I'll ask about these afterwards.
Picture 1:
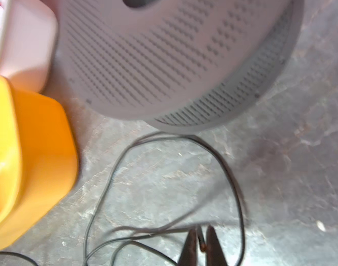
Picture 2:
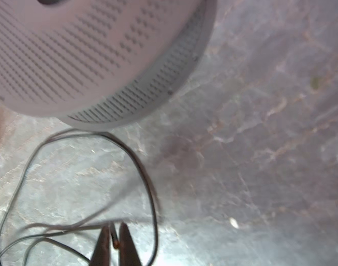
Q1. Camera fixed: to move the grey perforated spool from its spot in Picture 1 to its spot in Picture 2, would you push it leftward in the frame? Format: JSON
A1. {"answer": "yes"}

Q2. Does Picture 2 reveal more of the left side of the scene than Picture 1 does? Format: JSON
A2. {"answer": "no"}

